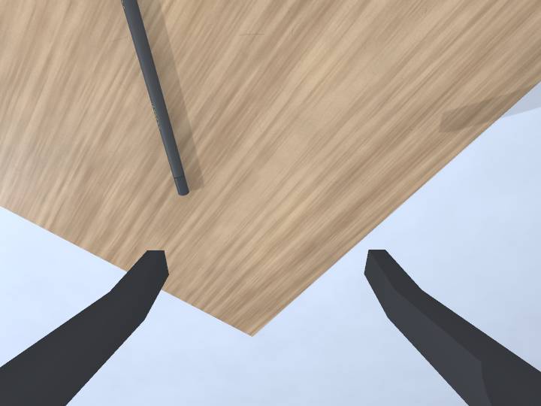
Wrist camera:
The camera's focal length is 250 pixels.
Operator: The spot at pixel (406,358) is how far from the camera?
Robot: 28.8 centimetres
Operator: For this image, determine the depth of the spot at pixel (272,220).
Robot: 20.5 centimetres
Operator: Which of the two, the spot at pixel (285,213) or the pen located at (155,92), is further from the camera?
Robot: The spot at pixel (285,213)
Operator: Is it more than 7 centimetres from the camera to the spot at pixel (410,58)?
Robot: Yes
